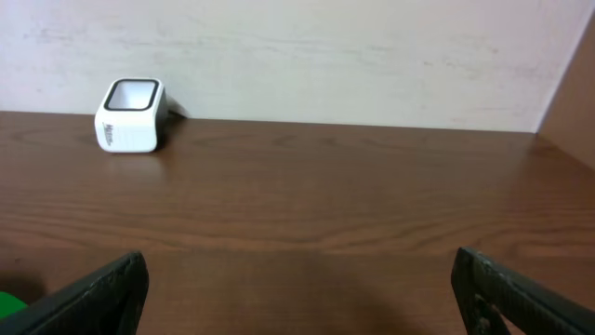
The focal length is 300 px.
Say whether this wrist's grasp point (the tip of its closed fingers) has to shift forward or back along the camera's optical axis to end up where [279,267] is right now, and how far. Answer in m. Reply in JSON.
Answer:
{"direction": "forward", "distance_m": 0.207}

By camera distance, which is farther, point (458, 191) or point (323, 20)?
point (323, 20)

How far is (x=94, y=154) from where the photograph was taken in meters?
0.465

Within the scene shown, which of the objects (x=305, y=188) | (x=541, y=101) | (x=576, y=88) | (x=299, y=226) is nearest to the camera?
(x=299, y=226)

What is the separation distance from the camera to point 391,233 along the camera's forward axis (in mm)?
353

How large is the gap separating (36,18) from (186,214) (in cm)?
45.9

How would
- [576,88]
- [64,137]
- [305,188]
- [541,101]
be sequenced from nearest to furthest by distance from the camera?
[305,188]
[64,137]
[576,88]
[541,101]

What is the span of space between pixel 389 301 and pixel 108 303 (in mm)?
253

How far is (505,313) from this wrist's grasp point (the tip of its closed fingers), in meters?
0.055

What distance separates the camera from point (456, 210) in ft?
1.304

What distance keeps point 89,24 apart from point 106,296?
0.597 meters

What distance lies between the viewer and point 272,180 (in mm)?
432

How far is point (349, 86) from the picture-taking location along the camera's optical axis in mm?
577

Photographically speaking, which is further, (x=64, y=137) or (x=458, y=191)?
(x=64, y=137)

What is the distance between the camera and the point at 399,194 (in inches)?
16.65

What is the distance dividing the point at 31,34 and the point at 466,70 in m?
0.786

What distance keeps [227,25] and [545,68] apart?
59.9 cm

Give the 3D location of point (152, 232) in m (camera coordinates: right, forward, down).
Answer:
(-0.158, 0.332, 0.073)

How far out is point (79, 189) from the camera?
389mm

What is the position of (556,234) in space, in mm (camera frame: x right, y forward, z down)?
(324, 370, 84)

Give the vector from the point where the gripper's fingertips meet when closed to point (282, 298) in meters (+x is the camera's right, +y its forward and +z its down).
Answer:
(-0.011, 0.177, 0.085)

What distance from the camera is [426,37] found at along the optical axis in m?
0.536

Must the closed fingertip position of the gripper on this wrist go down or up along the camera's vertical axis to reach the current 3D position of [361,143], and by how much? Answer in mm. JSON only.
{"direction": "up", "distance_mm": 76}

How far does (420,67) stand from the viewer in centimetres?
56.3

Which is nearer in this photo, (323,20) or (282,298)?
(282,298)

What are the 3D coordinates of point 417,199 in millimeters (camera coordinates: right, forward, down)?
(169, 413, 46)

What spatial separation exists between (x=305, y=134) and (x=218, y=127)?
166mm
